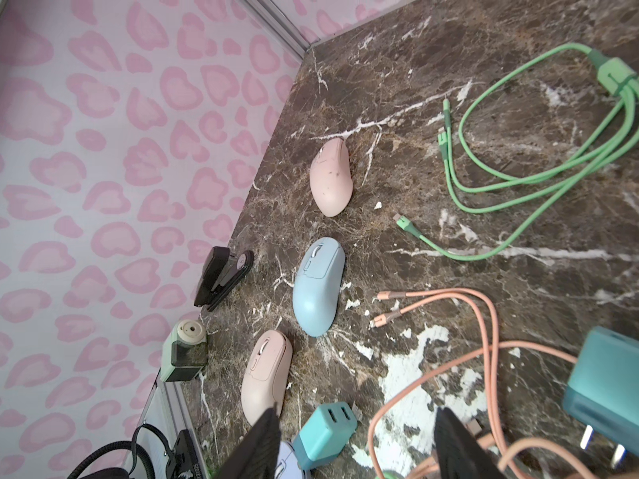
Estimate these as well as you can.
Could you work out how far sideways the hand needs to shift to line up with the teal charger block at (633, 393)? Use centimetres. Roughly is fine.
14 cm right
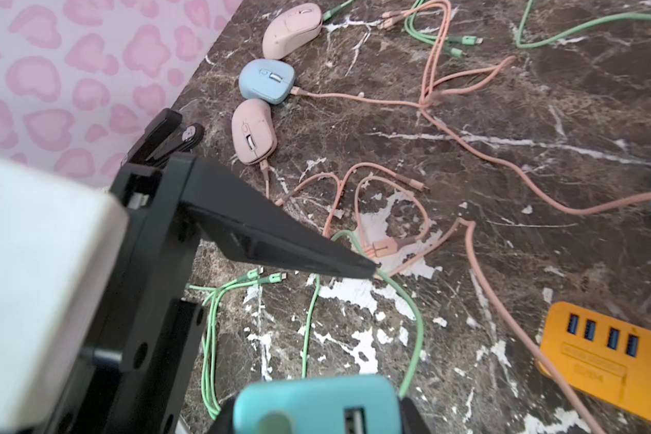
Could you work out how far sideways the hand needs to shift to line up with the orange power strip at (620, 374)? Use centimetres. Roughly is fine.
19 cm right
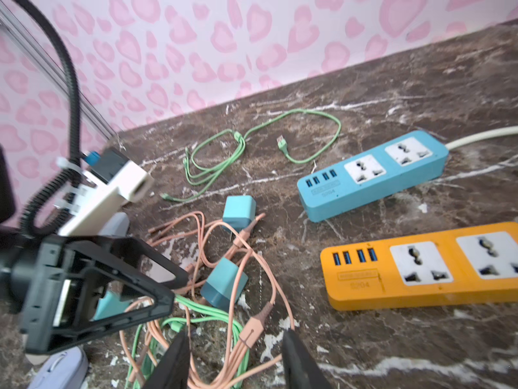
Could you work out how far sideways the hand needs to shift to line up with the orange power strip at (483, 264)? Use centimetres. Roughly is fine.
20 cm right
